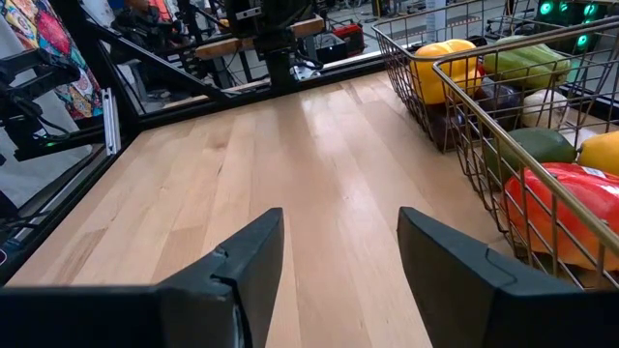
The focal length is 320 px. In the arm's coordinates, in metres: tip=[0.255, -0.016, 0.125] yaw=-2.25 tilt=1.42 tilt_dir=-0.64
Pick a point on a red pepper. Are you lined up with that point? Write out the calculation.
Red pepper: at (592, 184)
Going straight down, the gripper lands: below the picture
Offset right in the picture ≈ 0.158 m
Offset up in the picture ≈ 0.083 m
Picture right, in the arm's axes = (cos(yaw), sin(yaw)) = (cos(-2.25), sin(-2.25)) = (-0.628, -0.778)
Picture up, in the arm's axes = (-sin(yaw), cos(yaw)) = (0.778, -0.628)
Move = offset right × picture right + offset up × picture up = 0.158 × (-0.628, -0.778) + 0.083 × (0.778, -0.628) = (-0.035, -0.175) m
New position = tip + move = (0.255, -0.016) + (-0.035, -0.175) = (0.220, -0.191) m
Length of the move = √((-0.035)² + (-0.175)²) = 0.178 m
Lined up (within 0.02 m)? 0.178 ≥ 0.02, so no
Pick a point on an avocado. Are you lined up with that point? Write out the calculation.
Avocado: at (543, 141)
Going straight down, the gripper lands: below the picture
Offset right in the picture ≈ 0.185 m
Offset up in the picture ≈ 0.174 m
Picture right, in the arm's axes = (cos(yaw), sin(yaw)) = (cos(-2.25), sin(-2.25)) = (-0.628, -0.778)
Picture up, in the arm's axes = (-sin(yaw), cos(yaw)) = (0.778, -0.628)
Move = offset right × picture right + offset up × picture up = 0.185 × (-0.628, -0.778) + 0.174 × (0.778, -0.628) = (0.019, -0.253) m
New position = tip + move = (0.255, -0.016) + (0.019, -0.253) = (0.274, -0.269) m
Length of the move = √(0.019² + (-0.253)²) = 0.254 m
Lined up (within 0.02 m)? 0.254 ≥ 0.02, so no
